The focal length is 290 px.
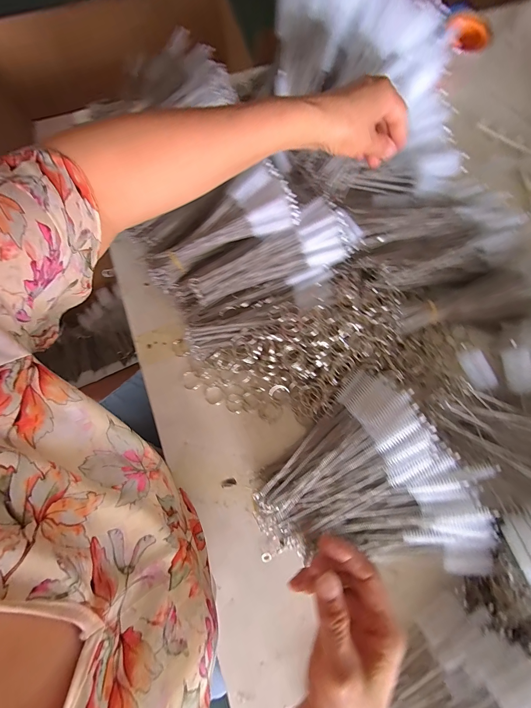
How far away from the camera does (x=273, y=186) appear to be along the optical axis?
13.70 inches

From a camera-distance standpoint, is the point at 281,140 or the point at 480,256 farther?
the point at 480,256

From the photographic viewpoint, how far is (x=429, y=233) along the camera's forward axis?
40.1 centimetres

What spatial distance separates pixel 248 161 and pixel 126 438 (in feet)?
0.91

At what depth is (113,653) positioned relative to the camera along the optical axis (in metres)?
0.16

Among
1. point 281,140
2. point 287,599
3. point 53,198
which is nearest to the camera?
point 53,198

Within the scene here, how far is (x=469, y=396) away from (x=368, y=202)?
298mm

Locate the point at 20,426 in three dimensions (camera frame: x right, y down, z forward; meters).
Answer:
(-0.152, 0.045, 0.181)

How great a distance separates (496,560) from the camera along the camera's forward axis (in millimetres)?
306

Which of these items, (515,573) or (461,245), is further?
(461,245)

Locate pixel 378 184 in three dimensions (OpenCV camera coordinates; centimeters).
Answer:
(16.3, -24.3, 41.9)

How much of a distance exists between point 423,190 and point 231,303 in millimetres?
314

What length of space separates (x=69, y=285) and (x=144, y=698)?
0.916 ft

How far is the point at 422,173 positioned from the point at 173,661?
573mm

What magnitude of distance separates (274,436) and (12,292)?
0.30 meters

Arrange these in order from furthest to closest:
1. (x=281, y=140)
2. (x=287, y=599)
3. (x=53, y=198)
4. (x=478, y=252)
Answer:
(x=478, y=252) > (x=287, y=599) > (x=281, y=140) > (x=53, y=198)

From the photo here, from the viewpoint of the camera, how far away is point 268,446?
37.8 centimetres

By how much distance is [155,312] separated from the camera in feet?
1.37

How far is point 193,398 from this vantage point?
0.39m

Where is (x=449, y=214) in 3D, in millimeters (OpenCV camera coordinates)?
(248, -187, 392)

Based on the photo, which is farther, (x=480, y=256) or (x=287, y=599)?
(x=480, y=256)

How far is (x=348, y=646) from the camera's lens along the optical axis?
0.633 ft

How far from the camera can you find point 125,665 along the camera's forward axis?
16.5 cm
